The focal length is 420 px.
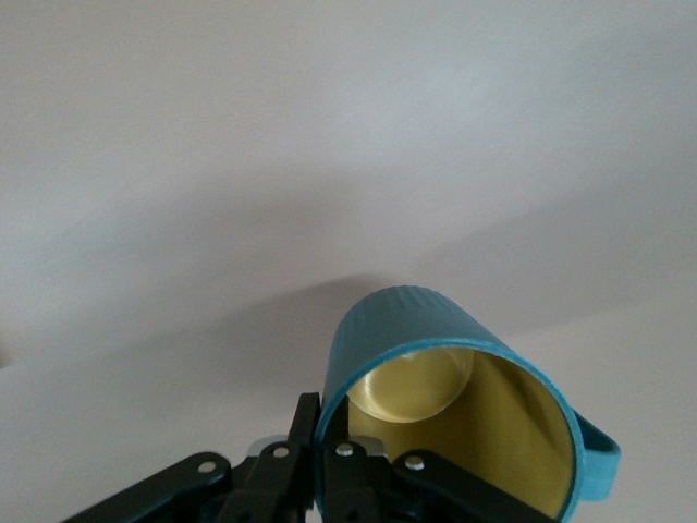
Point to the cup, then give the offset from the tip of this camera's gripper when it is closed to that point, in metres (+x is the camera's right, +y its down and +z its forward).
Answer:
(459, 409), offset (0.062, 0.010, 0.036)

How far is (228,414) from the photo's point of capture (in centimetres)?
30.1

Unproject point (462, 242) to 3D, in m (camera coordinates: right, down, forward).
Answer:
(0.073, -0.014, 0.276)

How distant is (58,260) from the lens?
0.271 meters

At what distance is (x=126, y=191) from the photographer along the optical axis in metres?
0.262

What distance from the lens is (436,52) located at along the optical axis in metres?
0.248

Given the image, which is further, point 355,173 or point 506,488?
point 355,173

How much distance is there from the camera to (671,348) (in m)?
0.298

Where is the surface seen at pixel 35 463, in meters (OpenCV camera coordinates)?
(-0.230, 0.146, 0.305)

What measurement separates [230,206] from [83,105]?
0.340ft

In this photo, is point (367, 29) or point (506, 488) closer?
point (506, 488)

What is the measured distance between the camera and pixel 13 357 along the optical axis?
285mm

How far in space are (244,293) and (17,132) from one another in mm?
166

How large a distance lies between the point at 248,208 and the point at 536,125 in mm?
187

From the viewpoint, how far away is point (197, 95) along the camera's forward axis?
250mm

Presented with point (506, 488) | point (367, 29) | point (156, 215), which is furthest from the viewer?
point (156, 215)

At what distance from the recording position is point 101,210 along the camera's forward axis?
0.867ft

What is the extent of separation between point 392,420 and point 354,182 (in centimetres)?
14.1
